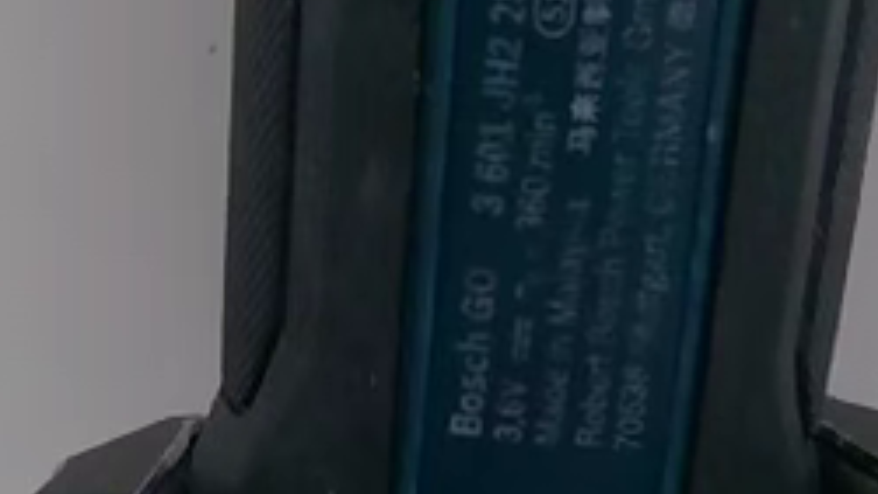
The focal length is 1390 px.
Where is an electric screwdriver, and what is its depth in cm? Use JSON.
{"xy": [554, 33], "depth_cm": 6.4}
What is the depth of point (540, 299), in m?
0.067
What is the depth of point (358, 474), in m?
0.071
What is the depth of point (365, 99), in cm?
6.6
